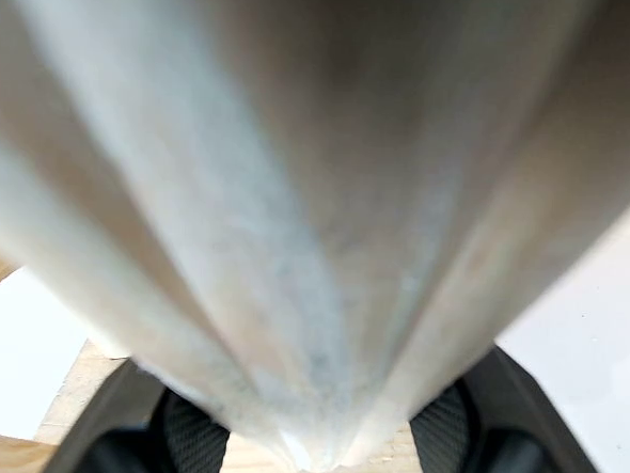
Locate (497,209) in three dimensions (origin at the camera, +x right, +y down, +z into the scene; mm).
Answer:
(37, -5, 66)

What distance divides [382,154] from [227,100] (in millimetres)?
31

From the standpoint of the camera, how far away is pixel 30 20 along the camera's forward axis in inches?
2.81

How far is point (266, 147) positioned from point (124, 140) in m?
0.033

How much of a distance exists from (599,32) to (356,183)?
54 millimetres

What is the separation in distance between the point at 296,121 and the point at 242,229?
0.077ft

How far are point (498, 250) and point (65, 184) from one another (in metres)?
0.100

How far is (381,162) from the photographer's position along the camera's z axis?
63 millimetres

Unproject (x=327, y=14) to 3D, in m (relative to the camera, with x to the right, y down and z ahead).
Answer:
(0.002, -0.037, 0.058)

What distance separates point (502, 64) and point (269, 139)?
45 millimetres

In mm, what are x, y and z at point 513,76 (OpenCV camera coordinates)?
(37, -29, 63)

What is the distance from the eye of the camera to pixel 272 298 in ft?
0.213

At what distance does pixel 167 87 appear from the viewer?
6.7 centimetres

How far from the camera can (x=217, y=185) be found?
0.068 m

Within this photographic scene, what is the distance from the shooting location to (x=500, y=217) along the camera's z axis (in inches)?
2.63

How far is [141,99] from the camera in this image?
0.069m

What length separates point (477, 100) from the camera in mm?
63

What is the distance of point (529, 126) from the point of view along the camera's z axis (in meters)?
0.065
